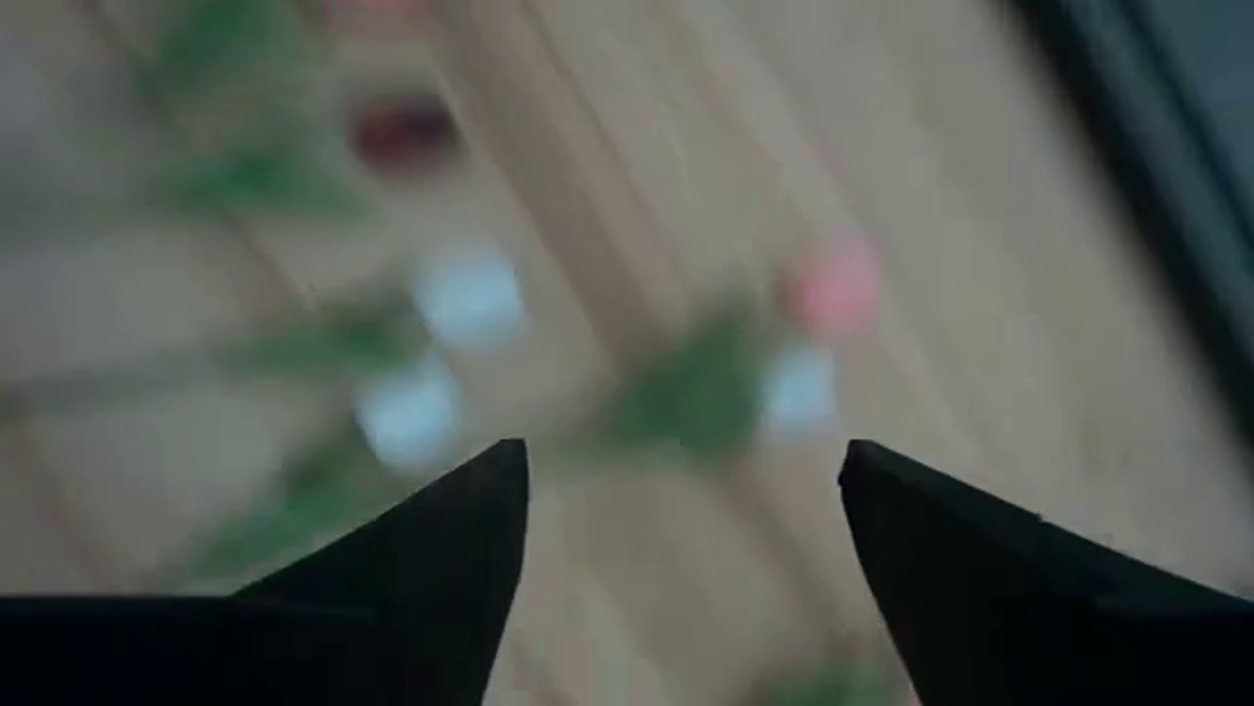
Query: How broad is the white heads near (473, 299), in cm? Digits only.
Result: 4.5
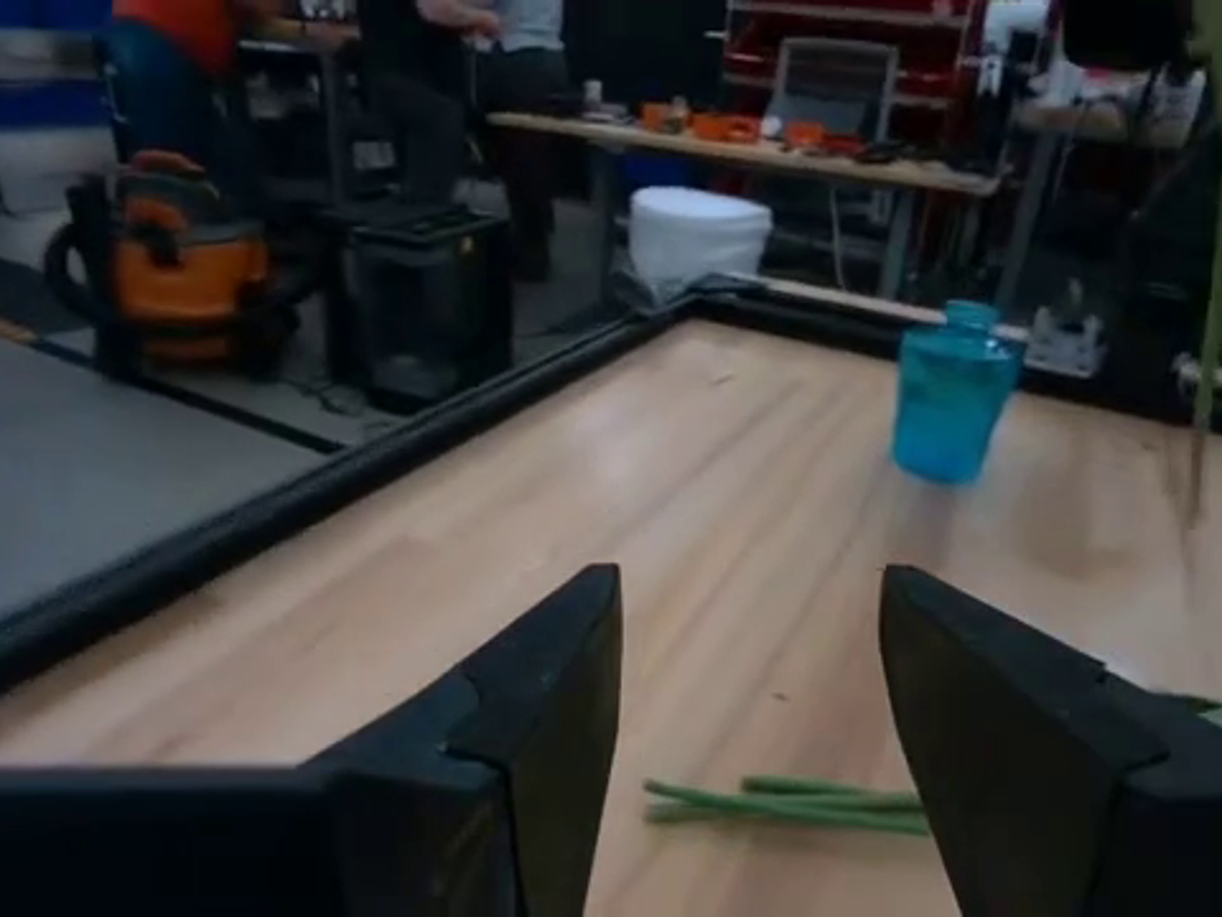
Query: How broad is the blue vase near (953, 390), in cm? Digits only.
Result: 6.2
